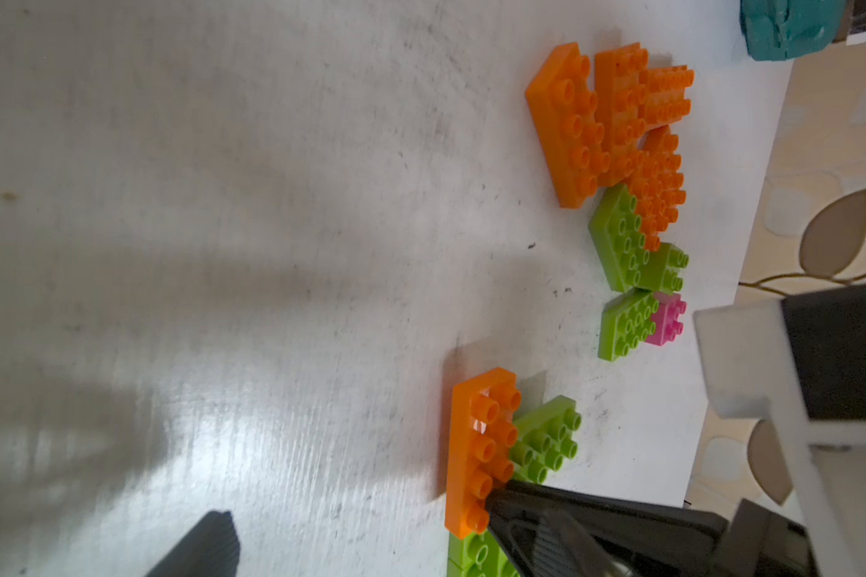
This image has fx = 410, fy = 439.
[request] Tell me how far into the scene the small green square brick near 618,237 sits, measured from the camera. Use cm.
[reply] 24
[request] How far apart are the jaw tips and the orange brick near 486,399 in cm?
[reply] 8
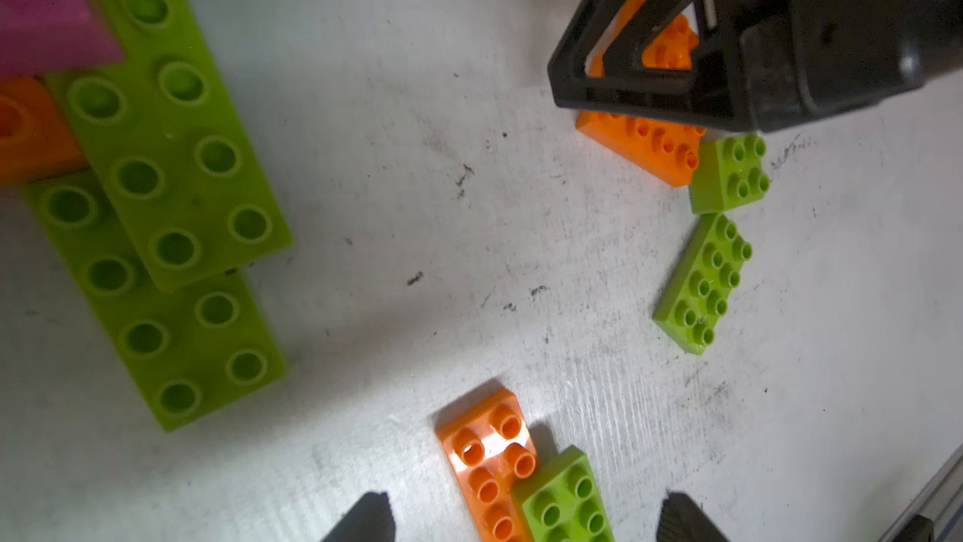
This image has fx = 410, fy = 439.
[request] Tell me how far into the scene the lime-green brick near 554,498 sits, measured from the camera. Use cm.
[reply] 15
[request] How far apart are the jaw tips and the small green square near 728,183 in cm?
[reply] 17
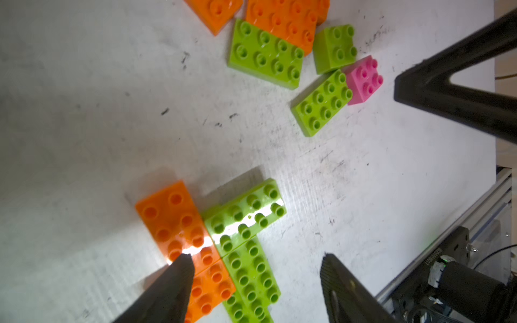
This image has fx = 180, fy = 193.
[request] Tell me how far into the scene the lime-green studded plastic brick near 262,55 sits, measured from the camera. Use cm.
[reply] 14
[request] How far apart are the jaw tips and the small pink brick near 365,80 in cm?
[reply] 18
